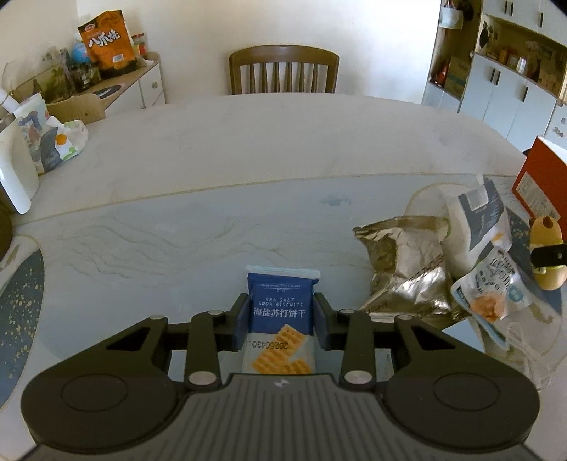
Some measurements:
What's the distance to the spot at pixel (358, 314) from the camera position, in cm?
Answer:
Close to 10.1 cm.
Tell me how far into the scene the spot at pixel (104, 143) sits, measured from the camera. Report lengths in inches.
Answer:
Depth: 14.3 in.
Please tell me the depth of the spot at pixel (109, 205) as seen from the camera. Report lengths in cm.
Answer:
Roughly 25.7 cm from the viewpoint.
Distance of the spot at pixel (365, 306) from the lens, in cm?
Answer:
About 16.5 cm from the camera.
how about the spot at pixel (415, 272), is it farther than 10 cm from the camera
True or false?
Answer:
True.
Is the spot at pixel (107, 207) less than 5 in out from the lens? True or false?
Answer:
False.
